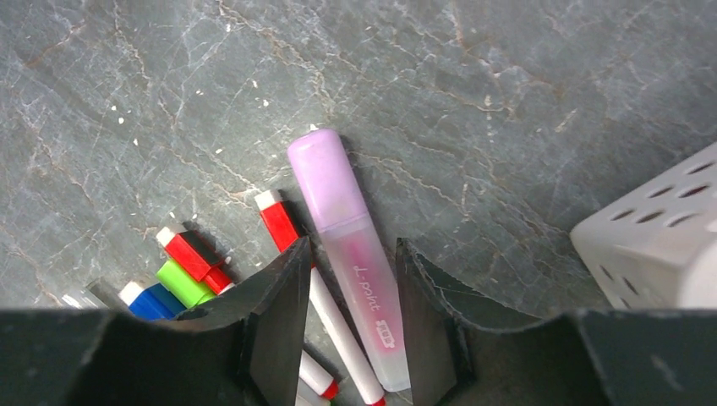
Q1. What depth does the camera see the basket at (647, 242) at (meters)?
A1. approximately 0.100 meters

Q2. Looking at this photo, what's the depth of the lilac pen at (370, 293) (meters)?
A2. approximately 0.155 meters

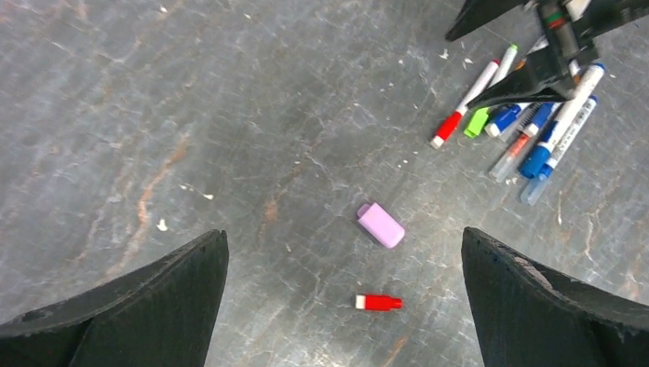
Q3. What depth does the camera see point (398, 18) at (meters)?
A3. approximately 0.402 meters

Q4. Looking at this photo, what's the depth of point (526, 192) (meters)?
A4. approximately 0.379 meters

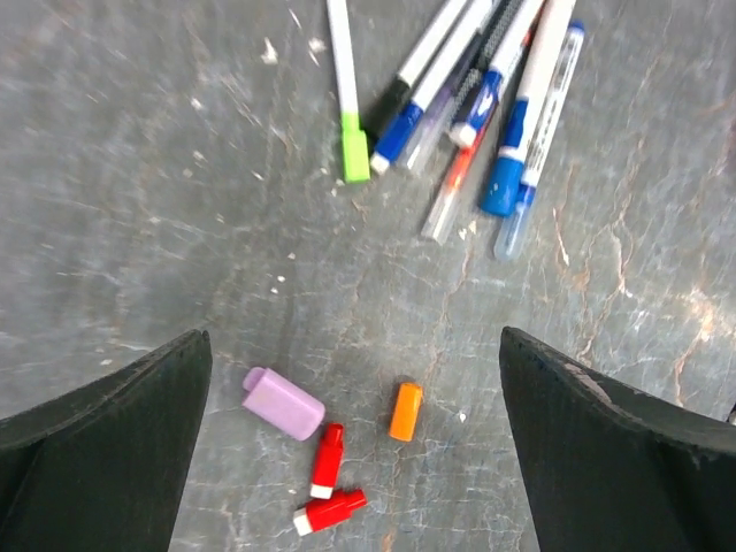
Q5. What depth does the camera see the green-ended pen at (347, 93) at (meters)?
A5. approximately 0.256 meters

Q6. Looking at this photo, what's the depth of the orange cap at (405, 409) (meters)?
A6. approximately 0.276 meters

